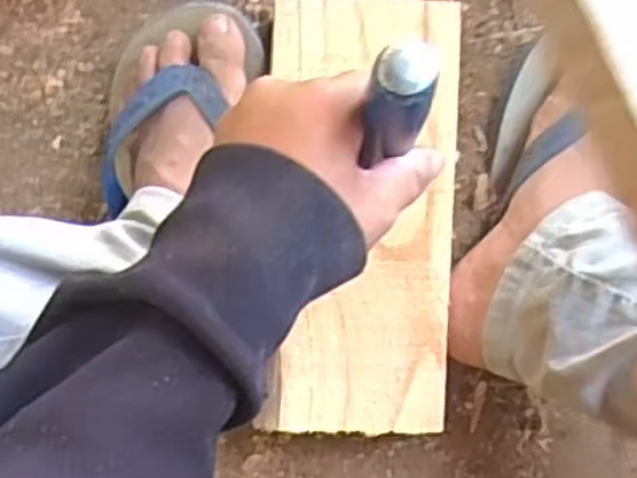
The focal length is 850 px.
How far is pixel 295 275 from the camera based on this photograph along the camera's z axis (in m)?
0.30

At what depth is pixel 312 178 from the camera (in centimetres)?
31.5

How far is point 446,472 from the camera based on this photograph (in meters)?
0.57

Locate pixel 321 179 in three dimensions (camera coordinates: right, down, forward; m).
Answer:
(0.001, -0.022, 0.316)

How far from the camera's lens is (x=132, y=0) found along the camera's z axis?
574mm

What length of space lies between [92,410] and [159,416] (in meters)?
0.02

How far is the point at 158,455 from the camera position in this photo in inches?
10.05

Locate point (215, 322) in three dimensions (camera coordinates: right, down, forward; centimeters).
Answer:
(-3.3, 2.7, 27.1)

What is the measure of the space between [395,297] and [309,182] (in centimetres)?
22.0

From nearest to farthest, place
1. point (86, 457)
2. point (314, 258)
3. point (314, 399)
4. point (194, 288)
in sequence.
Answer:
point (86, 457) → point (194, 288) → point (314, 258) → point (314, 399)

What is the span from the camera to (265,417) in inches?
20.58

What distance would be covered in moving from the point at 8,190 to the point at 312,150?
32.2 centimetres

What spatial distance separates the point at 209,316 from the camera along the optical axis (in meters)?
0.27

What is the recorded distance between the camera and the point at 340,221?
31.5cm

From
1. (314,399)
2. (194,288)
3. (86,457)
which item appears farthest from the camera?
(314,399)

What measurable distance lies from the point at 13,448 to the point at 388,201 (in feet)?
0.56

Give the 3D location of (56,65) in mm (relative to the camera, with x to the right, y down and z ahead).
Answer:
(-176, -116, 568)

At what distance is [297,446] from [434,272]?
0.502ft

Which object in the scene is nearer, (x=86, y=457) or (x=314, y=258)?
(x=86, y=457)

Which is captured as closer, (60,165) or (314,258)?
(314,258)

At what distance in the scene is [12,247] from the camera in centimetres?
40.8

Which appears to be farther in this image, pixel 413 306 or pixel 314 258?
pixel 413 306

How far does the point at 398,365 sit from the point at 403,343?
0.54 inches
